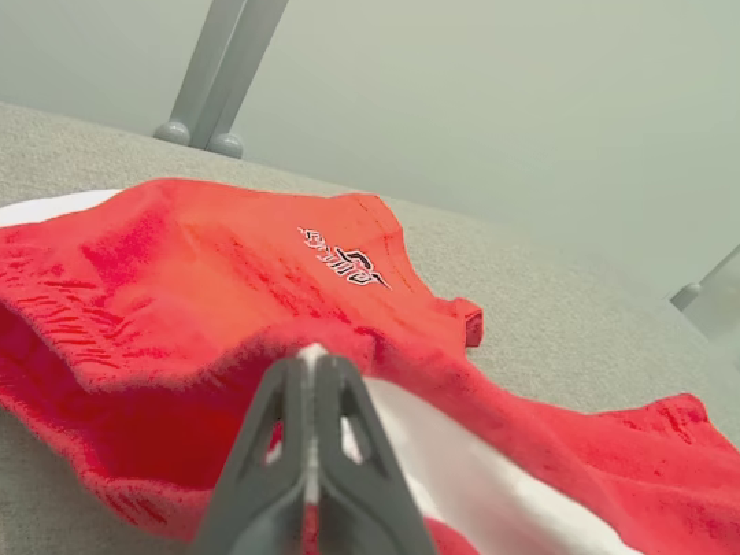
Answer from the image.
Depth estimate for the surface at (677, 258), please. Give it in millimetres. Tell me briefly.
In camera coordinates, the surface at (677, 258) has a depth of 1326 mm.
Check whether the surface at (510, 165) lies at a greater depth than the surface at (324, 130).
yep
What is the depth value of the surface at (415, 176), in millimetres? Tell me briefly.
The estimated depth of the surface at (415, 176) from the camera is 946 mm.
